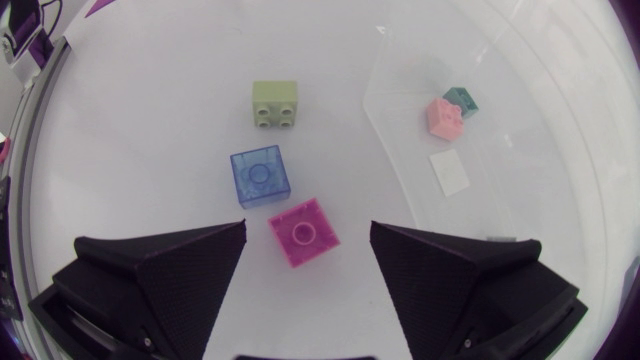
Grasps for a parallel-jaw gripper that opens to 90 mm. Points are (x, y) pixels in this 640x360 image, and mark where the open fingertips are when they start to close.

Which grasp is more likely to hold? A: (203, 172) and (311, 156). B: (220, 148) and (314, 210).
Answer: A

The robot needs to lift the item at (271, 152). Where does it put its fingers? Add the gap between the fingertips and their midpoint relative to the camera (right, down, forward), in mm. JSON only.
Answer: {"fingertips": [[221, 190], [299, 173]], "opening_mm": 54, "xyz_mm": [-34, 9, 149]}

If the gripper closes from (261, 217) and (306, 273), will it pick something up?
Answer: Yes

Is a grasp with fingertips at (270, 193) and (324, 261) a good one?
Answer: No

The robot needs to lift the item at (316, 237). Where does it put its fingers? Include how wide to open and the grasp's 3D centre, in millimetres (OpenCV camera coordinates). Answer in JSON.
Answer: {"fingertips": [[262, 253], [337, 216]], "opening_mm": 54, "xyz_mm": [-6, 42, 140]}

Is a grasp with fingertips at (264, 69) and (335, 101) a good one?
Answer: No

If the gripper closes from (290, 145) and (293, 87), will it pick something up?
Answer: Yes

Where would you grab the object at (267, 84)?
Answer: [[240, 92], [315, 132]]

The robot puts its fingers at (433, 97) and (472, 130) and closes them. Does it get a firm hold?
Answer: Yes

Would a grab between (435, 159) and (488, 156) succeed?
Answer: No

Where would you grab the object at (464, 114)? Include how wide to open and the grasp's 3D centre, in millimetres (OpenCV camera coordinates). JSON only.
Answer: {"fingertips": [[421, 115], [475, 122]], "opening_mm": 87, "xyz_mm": [148, -52, 202]}

